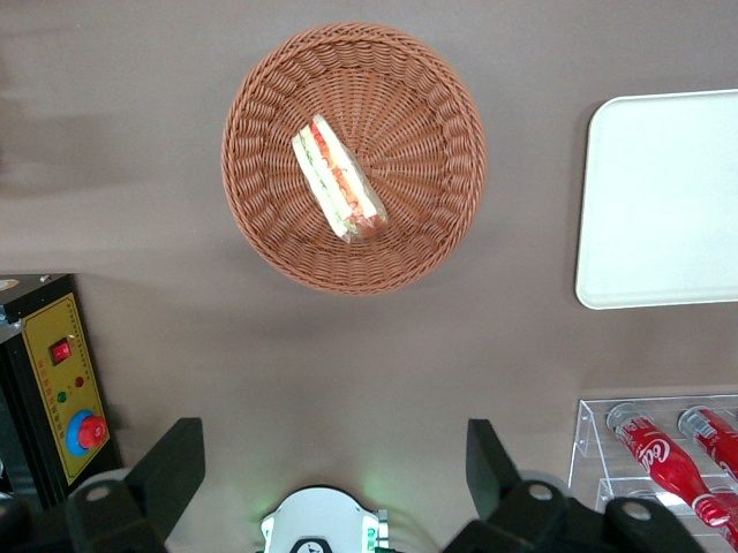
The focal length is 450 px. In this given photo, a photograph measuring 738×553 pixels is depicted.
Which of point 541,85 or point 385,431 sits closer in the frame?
point 541,85

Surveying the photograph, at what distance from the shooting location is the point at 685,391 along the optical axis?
650 millimetres

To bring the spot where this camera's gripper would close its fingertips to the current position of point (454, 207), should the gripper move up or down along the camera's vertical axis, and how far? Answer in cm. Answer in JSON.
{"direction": "up", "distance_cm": 14.0}

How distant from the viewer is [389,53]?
1.535 ft

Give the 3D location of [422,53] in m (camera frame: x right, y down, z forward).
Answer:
(0.051, -0.234, 0.454)

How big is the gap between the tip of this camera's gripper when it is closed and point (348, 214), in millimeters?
302

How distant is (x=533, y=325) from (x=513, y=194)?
0.185m

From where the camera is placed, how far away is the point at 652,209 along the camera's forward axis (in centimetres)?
56.2

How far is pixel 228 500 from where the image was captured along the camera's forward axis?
71.6 cm

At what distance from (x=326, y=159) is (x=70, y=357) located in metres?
0.422

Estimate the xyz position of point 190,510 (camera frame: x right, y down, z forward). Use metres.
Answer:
(-0.295, 0.372, 0.724)

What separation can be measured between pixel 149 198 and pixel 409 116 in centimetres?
33.7

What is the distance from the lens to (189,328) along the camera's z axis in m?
0.617

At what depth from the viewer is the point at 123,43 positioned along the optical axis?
1.647 feet

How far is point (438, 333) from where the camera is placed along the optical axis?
0.620m

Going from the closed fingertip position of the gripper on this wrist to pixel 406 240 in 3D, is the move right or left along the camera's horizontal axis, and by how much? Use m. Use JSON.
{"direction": "right", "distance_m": 0.055}

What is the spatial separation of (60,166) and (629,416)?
83.2cm

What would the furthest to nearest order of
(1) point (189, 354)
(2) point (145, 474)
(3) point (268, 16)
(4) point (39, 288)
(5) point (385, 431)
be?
(5) point (385, 431), (1) point (189, 354), (4) point (39, 288), (3) point (268, 16), (2) point (145, 474)

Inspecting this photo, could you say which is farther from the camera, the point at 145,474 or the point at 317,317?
the point at 317,317

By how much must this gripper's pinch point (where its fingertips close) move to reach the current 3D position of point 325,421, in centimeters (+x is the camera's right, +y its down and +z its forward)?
(-5.7, 15.5, 50.3)

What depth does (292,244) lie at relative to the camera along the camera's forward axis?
55.3 centimetres

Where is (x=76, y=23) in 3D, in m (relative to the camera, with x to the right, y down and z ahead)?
(-0.329, -0.288, 0.496)

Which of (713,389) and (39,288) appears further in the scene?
(713,389)

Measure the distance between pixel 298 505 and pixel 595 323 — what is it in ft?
1.664

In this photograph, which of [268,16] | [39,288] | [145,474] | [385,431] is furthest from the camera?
[385,431]

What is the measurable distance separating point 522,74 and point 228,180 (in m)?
0.357

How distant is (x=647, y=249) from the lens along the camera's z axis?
57.9cm
